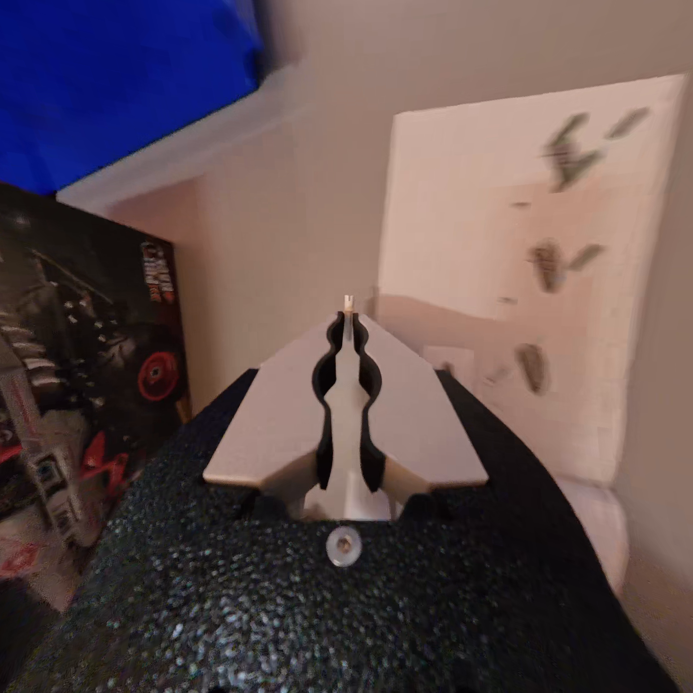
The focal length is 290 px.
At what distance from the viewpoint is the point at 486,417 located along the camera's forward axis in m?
0.080

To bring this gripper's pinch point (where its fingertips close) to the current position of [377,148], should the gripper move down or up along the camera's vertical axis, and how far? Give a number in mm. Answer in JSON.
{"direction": "up", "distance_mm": 104}

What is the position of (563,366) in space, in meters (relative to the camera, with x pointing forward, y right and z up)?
(0.150, 0.112, -0.010)

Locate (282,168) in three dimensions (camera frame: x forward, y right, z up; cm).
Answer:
(19.3, -4.3, 11.9)

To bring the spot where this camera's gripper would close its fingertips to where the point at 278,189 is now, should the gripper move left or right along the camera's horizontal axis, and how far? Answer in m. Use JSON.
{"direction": "left", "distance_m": 0.046}

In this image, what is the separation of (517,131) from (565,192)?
4.1cm

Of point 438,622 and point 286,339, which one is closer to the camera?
point 438,622

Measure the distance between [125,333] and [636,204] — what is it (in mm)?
284

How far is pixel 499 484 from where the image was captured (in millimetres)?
64

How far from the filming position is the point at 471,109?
0.158 meters

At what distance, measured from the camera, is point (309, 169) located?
0.188m

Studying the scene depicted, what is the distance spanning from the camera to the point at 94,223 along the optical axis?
6.67 inches

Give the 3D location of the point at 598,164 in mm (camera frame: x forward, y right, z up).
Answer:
(143, 124, 89)

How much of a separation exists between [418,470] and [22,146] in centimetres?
32.2

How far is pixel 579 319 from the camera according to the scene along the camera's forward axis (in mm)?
148

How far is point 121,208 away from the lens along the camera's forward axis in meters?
0.236

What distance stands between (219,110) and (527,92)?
19.5 centimetres

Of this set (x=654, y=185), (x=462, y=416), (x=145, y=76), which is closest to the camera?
(x=462, y=416)

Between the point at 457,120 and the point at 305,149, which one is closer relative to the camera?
the point at 457,120

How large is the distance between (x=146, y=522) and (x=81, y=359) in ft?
0.475

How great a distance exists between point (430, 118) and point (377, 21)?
6.9 centimetres

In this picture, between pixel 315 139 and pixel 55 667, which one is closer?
pixel 55 667

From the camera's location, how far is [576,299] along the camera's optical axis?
148 millimetres

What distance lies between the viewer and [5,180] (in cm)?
22.8

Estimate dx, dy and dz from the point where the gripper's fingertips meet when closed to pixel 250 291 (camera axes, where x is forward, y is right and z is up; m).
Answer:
(0.052, -0.068, 0.025)

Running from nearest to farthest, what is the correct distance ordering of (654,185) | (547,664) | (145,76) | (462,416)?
(547,664) < (462,416) < (654,185) < (145,76)

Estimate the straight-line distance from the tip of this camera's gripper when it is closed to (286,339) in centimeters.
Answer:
6.2
